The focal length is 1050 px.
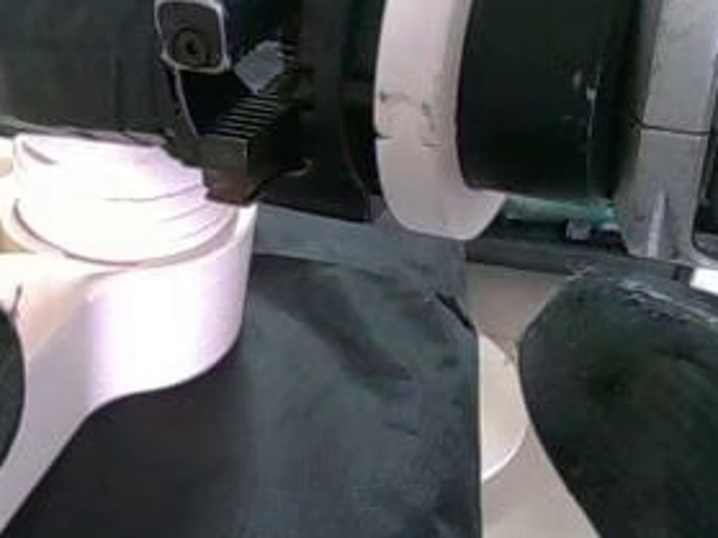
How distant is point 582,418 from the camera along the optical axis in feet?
0.311

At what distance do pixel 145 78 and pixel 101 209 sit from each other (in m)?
0.062

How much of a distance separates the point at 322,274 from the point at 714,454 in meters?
0.234

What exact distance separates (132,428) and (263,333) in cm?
4.9

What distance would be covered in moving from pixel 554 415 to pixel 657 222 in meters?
0.048

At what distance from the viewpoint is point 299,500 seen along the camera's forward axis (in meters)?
0.237

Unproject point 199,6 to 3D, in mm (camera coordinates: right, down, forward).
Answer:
(-21, -35, 136)

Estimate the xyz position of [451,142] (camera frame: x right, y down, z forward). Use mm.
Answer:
(12, -17, 147)

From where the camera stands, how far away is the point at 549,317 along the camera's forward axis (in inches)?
3.98

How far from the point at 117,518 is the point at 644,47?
6.00 inches

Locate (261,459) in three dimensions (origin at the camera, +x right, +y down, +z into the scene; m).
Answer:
(-0.024, 0.046, 0.247)

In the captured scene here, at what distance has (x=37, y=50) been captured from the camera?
0.166 meters

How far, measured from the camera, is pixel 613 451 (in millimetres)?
90

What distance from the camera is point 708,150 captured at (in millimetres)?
133

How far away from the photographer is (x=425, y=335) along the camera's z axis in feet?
0.961

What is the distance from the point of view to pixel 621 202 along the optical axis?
0.466ft

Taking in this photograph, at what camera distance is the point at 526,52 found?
136 mm
